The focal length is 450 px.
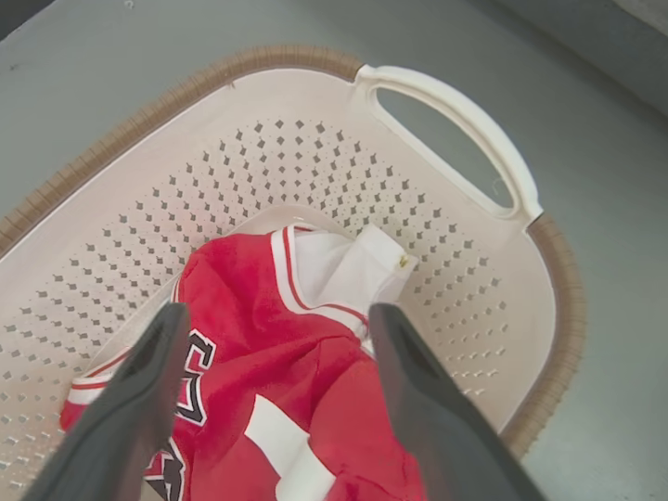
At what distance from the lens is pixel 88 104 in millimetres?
412

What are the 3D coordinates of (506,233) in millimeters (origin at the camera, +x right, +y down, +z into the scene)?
(88, -8, 242)

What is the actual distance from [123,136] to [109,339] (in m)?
0.165

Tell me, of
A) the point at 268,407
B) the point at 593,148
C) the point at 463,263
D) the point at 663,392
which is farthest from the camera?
the point at 593,148

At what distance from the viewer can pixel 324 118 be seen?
0.910ft

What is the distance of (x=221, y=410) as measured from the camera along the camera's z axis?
0.843 ft

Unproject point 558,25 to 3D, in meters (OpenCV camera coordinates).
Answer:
(0.185, -0.185, 0.396)

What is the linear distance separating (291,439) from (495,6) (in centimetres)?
47.6

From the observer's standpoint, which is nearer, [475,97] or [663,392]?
[663,392]

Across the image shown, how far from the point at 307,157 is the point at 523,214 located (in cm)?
14.0

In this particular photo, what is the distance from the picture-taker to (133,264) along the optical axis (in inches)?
11.71

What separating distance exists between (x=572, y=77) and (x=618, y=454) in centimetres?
34.4

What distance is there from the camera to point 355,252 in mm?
312

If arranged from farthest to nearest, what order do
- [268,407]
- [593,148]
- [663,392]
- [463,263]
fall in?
1. [593,148]
2. [663,392]
3. [463,263]
4. [268,407]

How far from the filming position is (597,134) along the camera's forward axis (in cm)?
44.5

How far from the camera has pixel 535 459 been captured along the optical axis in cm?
33.9

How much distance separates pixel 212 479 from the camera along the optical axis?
0.221 metres

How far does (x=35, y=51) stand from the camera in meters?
0.427

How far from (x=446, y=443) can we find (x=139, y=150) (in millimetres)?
225

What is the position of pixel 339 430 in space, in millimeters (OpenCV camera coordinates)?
(3, 79, 192)

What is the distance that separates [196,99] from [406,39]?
0.291 metres

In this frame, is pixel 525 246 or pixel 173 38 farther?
pixel 173 38

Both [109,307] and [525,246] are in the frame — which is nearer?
[525,246]
